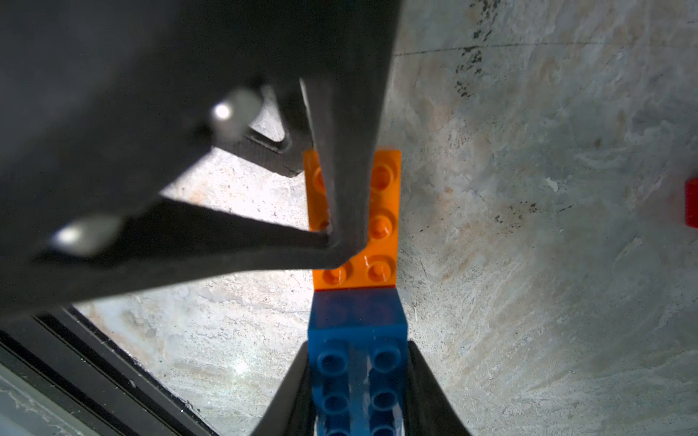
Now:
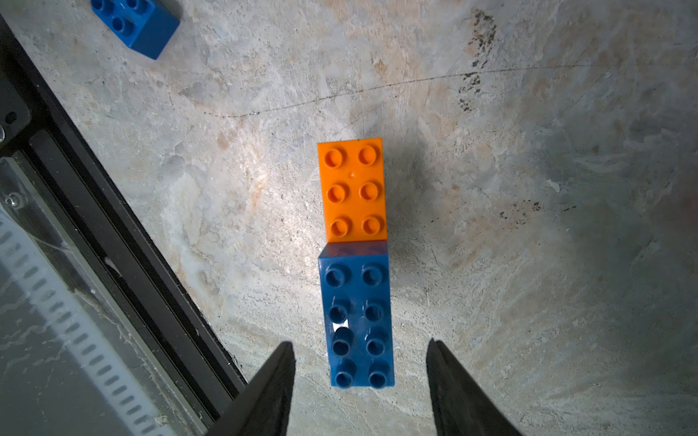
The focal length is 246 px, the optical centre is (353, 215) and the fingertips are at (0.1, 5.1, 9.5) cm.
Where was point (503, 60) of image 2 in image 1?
[510, 31]
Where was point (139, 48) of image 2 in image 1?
out of view
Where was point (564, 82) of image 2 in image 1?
[574, 63]
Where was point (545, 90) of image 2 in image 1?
[553, 72]
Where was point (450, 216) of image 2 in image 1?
[442, 223]
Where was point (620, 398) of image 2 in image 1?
[590, 379]
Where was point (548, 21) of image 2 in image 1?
out of view
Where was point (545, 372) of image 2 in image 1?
[528, 367]
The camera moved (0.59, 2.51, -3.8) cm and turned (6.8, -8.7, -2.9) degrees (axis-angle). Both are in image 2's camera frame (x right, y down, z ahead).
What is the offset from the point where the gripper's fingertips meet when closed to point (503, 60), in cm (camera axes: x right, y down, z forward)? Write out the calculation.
Same point in image 1: (510, 31)
Lens distortion: small
Corrected for the turn = (510, 31) rotated by (-6.8, 8.7, 2.9) degrees = (562, 64)
Parallax in x = 562 − 503 = 59 px
Pixels from centre = 562 − 353 = 209 px
Depth = (focal length × move right − pixels from centre × move ahead) / parallax = (246 × 0.59 − 209 × (-3.8)) / 59 = (145.14 − (-794.2)) / 59 = 939.34 / 59 = 15.9 cm
Right of the camera ≈ 9.7 cm
Down from the camera ≈ -9.4 cm
Offset = (right, down, depth) − fingertips = (9.7, -9.4, 15.9) − (0.1, 5.1, 9.5) = (9.6, -14.5, 6.4) cm
Would the fingertips close on that exact spot? no
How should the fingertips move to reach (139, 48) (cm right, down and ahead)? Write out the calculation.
Same point in image 1: out of view, so can't triangulate
Depth by eye ≈ 16.1 cm
Right of the camera ≈ -14.1 cm
Down from the camera ≈ -10.3 cm
Offset = (right, down, depth) − fingertips = (-14.1, -10.3, 16.1) − (0.1, 5.1, 9.5) = (-14.2, -15.4, 6.6) cm
Would the fingertips close on that exact spot? no
